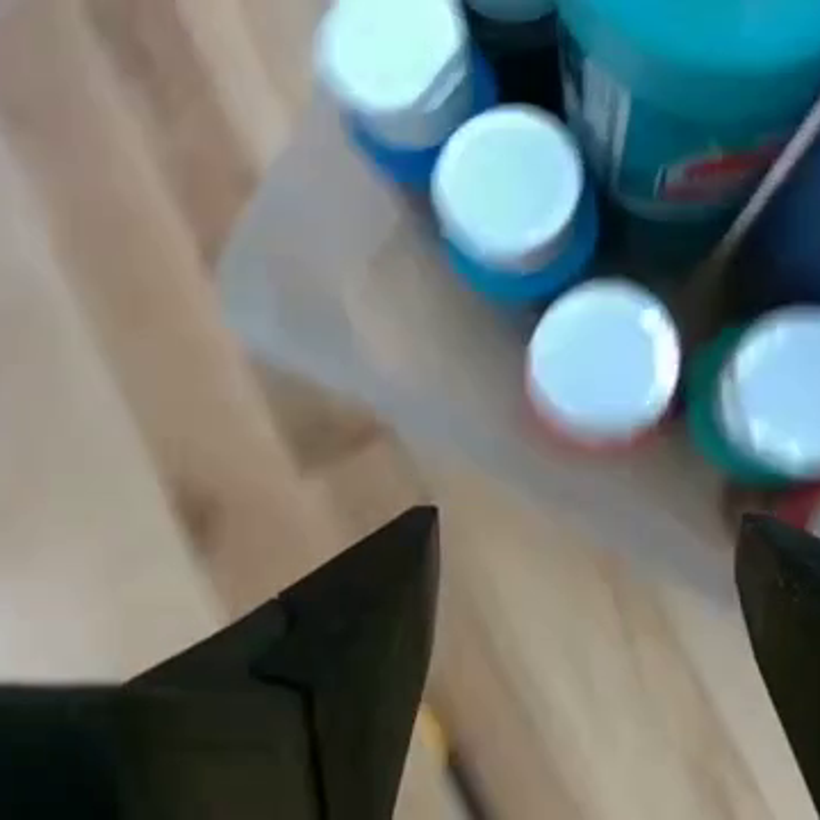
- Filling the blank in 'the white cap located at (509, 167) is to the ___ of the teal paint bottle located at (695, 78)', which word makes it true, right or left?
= left
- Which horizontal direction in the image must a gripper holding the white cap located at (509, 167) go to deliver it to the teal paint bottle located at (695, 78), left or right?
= right
